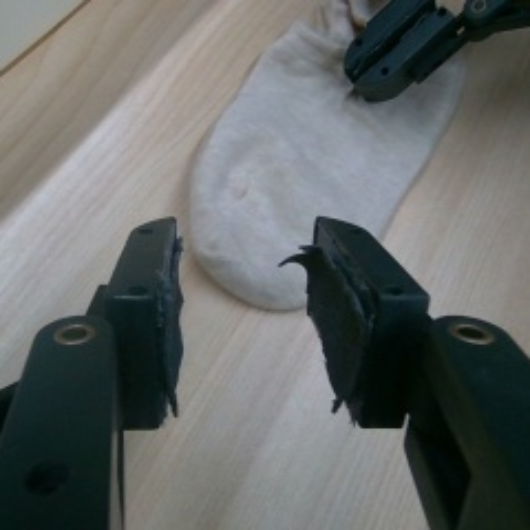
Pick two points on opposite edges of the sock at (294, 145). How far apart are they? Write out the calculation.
True span ≈ 8.4 cm
Endpoints: (229, 105), (394, 207)
Span in the image = √((394 − 229)² + (207 − 105)²) = 194 px
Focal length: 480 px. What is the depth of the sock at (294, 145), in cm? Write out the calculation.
Distance = focal length × true span / span in the image = 480 × 8.4 / 194 = 20.8 cm
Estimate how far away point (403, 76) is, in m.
0.189
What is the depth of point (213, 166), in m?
0.195
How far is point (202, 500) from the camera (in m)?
0.149
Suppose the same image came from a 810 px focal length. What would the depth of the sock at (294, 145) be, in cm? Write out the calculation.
Distance = focal length × true span / span in the image = 810 × 8.4 / 194 = 35.1 cm
